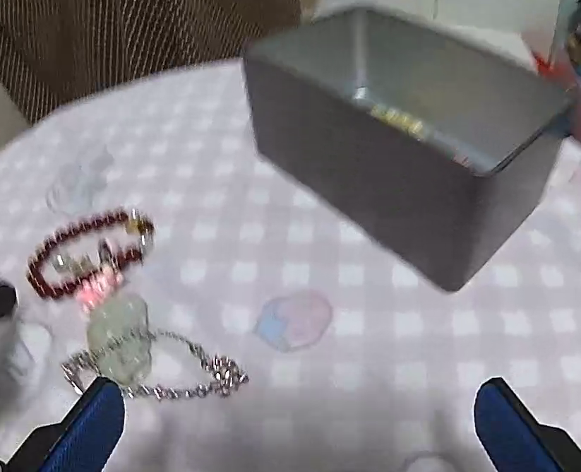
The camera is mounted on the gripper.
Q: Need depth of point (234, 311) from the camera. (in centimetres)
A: around 18.6 cm
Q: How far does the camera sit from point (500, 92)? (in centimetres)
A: around 19.9 cm
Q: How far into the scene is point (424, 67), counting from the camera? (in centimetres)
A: around 23.2 cm
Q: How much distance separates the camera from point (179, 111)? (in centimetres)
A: around 29.9 cm
